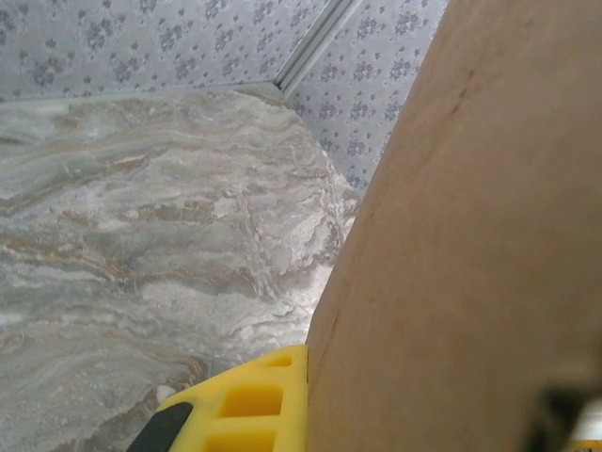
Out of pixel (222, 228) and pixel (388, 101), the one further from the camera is pixel (388, 101).
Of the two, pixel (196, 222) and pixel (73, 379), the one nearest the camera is pixel (73, 379).
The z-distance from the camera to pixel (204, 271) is 52.4 cm.
